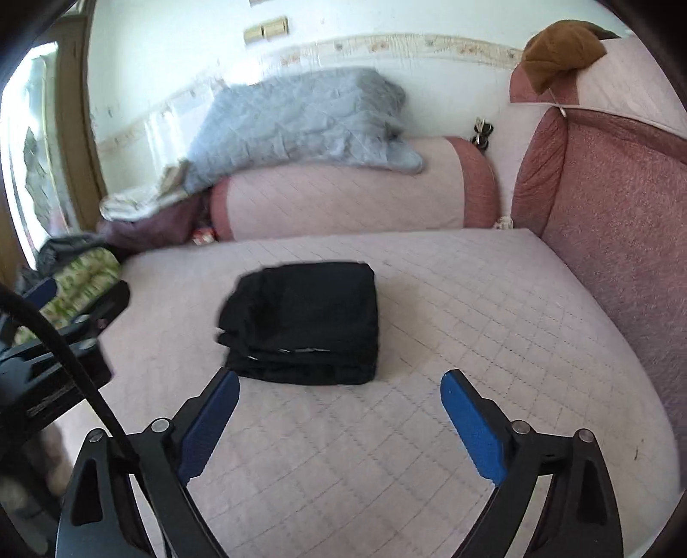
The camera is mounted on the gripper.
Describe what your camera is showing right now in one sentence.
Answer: A folded black cloth item lies on a pale pink quilted bed or sofa, with a grey-blue pillow on a pink bolster behind it and my two blue-padded gripper fingers in the foreground.
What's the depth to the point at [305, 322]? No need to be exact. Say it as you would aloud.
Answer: Two hundred eighty-five millimetres.
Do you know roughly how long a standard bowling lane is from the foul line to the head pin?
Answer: About 60 feet (18.3 m)
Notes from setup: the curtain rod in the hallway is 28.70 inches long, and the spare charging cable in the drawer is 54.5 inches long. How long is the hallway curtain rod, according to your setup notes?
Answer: The hallway curtain rod is 28.70 inches long.
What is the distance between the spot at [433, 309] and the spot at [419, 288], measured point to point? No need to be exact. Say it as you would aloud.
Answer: Fifty-three millimetres.
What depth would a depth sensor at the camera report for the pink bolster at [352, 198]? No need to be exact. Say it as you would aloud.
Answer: Five hundred eighty-seven millimetres.
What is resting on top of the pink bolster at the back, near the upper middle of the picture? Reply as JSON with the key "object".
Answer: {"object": "grey-blue pillow"}
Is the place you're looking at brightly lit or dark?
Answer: It is fairly bright, with light coming in on the left side.
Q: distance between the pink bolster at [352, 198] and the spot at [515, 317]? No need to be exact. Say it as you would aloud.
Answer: Four hundred thirty-five millimetres.
